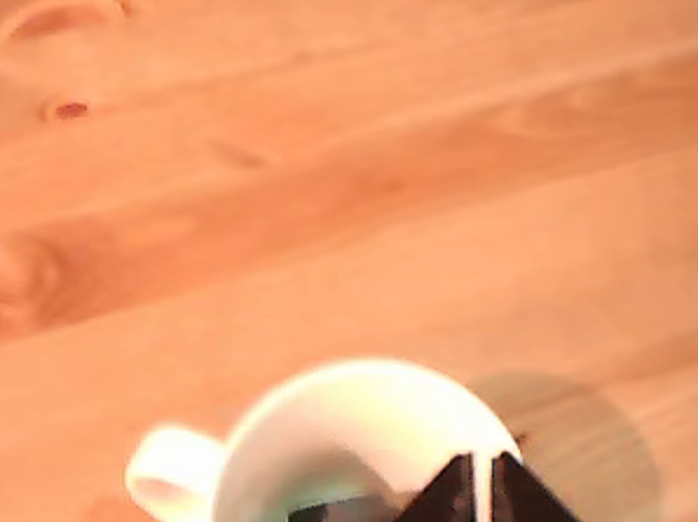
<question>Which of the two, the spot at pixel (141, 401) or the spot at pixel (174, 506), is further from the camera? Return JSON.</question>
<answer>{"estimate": "spot at pixel (141, 401)"}</answer>
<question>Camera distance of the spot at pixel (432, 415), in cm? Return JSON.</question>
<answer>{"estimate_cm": 28.7}</answer>
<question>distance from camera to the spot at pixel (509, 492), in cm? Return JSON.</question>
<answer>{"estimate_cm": 11.3}</answer>
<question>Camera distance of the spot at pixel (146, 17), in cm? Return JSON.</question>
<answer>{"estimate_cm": 46.0}</answer>
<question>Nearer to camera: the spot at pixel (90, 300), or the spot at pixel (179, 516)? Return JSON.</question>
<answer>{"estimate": "spot at pixel (179, 516)"}</answer>
